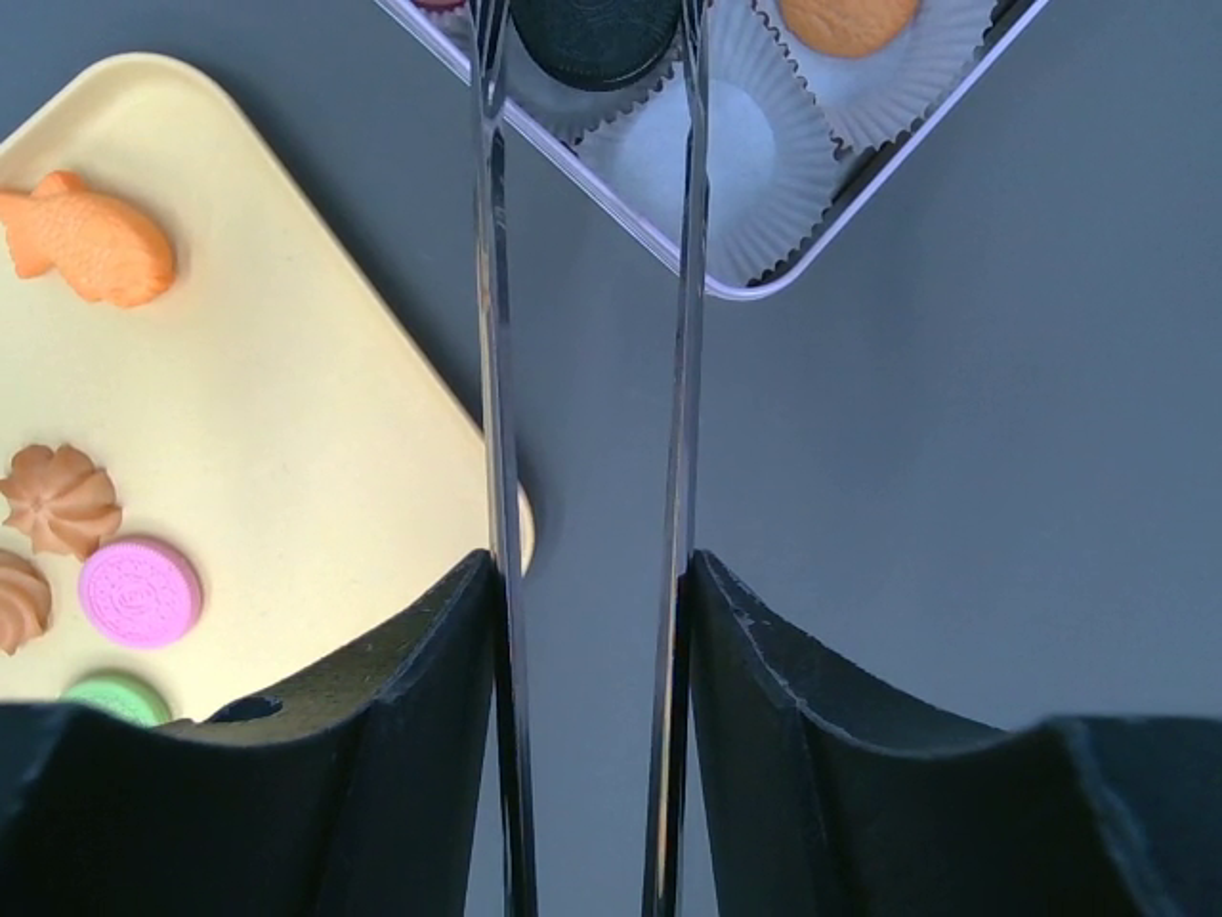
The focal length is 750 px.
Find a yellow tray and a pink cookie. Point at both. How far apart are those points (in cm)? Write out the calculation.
Yellow tray: pixel (273, 430), depth ~ 27.3 cm
Pink cookie: pixel (142, 597), depth ~ 28.2 cm
Offset in the image plane ~ 8.3 cm
Depth offset = 28.2 - 27.3 = 0.9 cm
Distance = sqrt(offset in the image plane**2 + depth offset**2) = sqrt(8.3**2 + 0.9**2) = 8.3 cm
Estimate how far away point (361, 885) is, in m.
0.066
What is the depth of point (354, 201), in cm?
25.5
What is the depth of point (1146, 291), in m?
0.258
